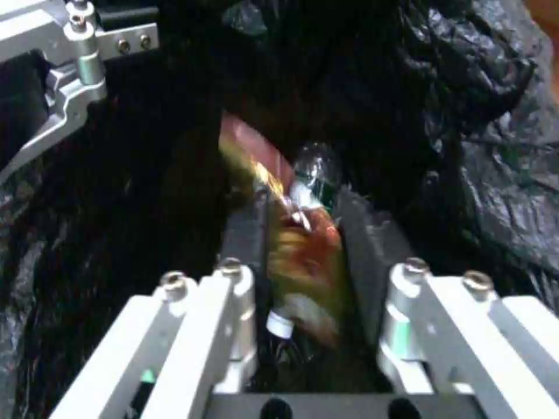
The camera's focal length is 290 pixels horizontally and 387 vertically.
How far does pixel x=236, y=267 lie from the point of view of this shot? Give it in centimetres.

8.5 cm

